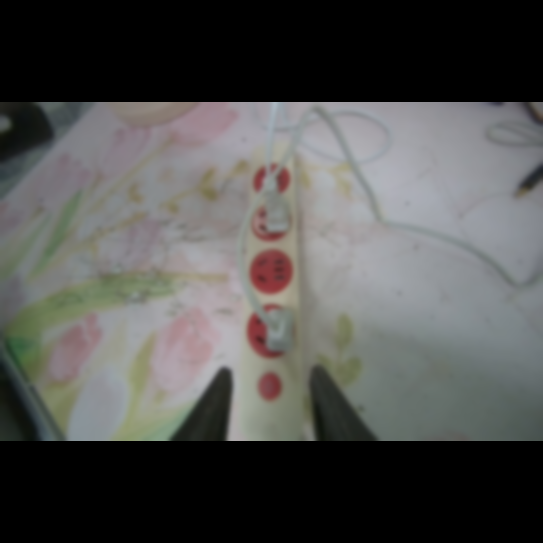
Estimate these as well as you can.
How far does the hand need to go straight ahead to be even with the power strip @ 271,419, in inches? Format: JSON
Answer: {"result_in": 0.4}
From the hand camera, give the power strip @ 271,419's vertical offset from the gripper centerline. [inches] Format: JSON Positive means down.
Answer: {"down_in": 2.3}
